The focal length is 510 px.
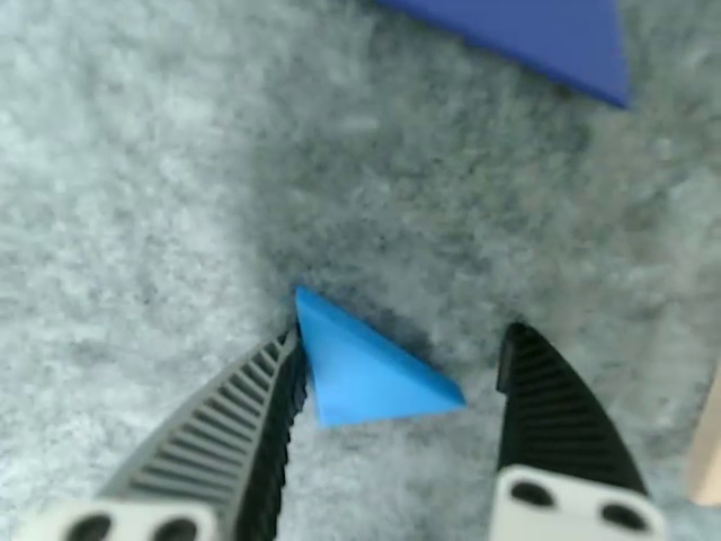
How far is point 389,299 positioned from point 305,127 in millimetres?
40

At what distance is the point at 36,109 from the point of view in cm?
8.8

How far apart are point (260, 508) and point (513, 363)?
56 millimetres

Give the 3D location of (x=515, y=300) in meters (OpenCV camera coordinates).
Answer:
(0.034, 0.006, 0.110)

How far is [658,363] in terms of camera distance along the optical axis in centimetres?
12.0

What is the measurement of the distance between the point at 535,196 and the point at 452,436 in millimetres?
67

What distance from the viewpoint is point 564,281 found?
0.353 feet

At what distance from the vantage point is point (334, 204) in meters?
0.098

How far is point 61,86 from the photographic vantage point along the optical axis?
8.6cm

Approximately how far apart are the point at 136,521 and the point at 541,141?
0.088 meters

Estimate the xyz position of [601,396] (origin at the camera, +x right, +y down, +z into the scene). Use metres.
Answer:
(0.059, 0.030, 0.125)

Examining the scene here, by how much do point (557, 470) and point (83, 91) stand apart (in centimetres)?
9.8

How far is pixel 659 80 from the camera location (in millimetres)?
87

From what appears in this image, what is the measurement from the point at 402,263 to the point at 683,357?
0.072 meters

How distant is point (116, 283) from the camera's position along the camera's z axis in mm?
106

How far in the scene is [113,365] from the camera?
11.7 centimetres

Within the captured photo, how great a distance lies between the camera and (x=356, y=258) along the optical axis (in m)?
0.104

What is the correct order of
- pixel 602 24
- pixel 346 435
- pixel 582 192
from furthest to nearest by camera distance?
pixel 346 435 > pixel 582 192 > pixel 602 24

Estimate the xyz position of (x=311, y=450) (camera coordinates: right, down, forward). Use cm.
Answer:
(-1.3, 4.6, 13.3)

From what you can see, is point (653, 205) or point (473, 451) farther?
point (473, 451)

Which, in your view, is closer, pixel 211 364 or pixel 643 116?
pixel 643 116

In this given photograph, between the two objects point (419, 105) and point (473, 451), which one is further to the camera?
point (473, 451)

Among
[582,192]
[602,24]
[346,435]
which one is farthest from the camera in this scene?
[346,435]
